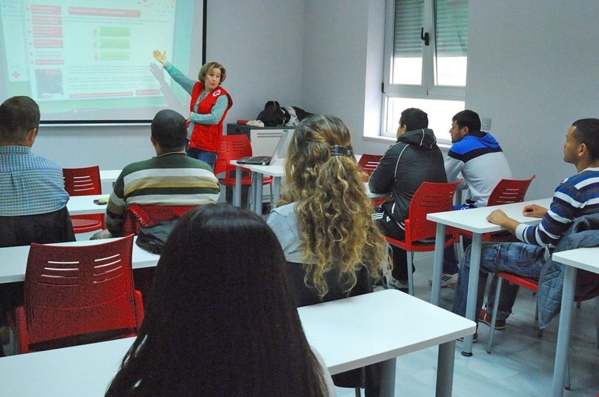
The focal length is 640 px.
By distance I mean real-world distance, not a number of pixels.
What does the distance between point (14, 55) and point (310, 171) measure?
4.83 metres

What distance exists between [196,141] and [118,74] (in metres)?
1.34

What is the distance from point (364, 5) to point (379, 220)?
10.9ft

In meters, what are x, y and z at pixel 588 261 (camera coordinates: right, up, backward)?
(1.18, -0.25, -2.58)

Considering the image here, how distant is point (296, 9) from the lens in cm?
750

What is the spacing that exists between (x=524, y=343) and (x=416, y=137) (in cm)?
138

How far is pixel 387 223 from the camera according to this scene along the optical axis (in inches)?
162

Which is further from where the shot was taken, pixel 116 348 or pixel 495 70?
pixel 495 70

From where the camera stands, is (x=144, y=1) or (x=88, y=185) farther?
(x=144, y=1)

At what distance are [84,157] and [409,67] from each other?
136 inches

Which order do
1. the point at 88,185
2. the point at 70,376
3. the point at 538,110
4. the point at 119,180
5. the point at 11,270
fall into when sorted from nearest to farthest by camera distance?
the point at 70,376 < the point at 11,270 < the point at 119,180 < the point at 88,185 < the point at 538,110

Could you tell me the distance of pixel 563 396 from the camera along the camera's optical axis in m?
2.90

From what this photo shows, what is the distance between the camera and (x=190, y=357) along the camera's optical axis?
83cm

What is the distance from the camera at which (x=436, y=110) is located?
638cm

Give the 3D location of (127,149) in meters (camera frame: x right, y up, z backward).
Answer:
(-1.80, 0.51, -6.64)

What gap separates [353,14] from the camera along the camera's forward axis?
22.3 feet

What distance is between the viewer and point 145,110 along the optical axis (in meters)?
6.67

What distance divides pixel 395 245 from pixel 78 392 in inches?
117

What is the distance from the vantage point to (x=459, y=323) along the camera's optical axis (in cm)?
185

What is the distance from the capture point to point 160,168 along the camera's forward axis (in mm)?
2779

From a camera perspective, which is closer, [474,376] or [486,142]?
[474,376]

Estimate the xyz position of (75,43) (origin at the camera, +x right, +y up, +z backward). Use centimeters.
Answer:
(-217, 151, -616)

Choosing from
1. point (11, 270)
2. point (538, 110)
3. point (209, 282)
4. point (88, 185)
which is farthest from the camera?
point (538, 110)
